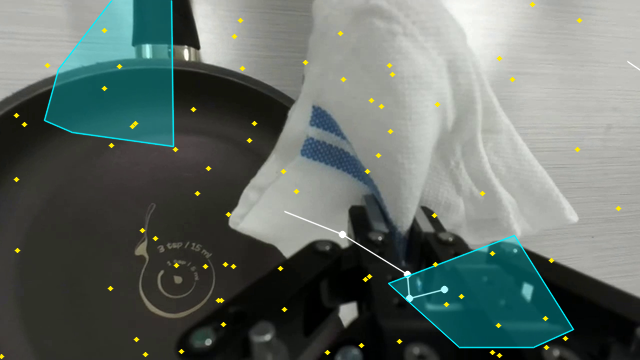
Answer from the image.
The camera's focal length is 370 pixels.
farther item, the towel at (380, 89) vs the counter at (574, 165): the counter
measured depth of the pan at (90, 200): 28 centimetres
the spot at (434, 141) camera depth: 15 centimetres
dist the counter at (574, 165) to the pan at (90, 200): 45 centimetres
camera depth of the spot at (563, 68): 37 centimetres
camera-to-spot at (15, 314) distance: 27 centimetres
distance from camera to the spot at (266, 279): 10 centimetres
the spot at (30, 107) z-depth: 23 centimetres
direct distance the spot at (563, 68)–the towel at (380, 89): 33 centimetres
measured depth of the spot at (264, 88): 25 centimetres
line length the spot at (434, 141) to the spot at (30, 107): 24 centimetres
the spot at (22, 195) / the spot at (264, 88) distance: 20 centimetres
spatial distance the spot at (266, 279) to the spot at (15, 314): 28 centimetres
